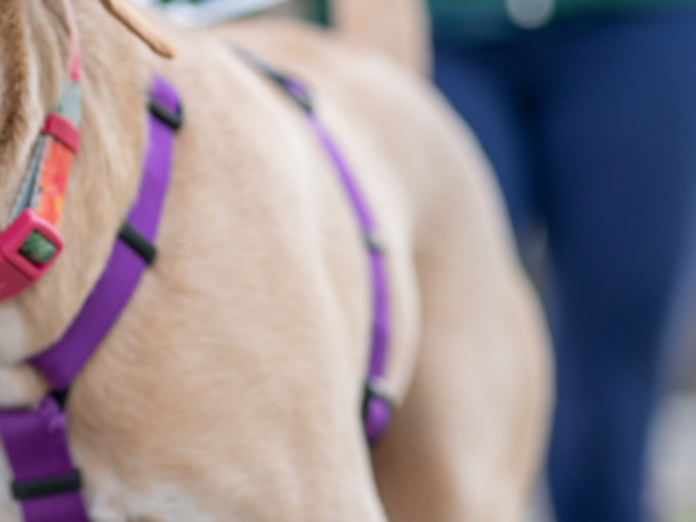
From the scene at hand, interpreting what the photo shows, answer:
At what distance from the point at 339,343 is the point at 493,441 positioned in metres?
0.67

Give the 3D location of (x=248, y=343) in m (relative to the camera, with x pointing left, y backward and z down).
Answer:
(0.13, -2.19, 0.11)

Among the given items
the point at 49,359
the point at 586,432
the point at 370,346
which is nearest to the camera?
the point at 49,359

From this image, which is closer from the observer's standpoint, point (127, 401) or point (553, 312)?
point (127, 401)

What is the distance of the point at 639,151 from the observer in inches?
124

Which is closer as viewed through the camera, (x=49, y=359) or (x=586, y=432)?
(x=49, y=359)

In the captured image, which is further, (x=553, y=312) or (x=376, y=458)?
(x=553, y=312)

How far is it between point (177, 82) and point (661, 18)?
122cm

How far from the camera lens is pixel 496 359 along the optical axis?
2931 millimetres

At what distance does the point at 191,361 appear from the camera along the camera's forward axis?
2168 mm

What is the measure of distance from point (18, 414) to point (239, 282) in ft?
1.15

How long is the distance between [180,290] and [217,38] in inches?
25.5

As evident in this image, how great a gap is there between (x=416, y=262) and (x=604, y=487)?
25.2 inches

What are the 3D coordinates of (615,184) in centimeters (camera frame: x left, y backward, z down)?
(-52, -319, -15)

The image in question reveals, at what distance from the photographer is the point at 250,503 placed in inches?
84.7

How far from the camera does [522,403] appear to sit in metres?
2.99

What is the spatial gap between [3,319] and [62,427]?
163mm

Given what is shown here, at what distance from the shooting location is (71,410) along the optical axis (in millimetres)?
2148

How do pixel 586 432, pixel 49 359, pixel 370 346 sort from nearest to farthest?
pixel 49 359, pixel 370 346, pixel 586 432

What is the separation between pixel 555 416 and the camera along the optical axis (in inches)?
133

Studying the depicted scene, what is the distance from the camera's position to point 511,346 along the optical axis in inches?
117

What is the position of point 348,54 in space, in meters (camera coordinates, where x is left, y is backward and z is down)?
(0.00, -3.09, -0.40)

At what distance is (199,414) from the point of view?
215 centimetres
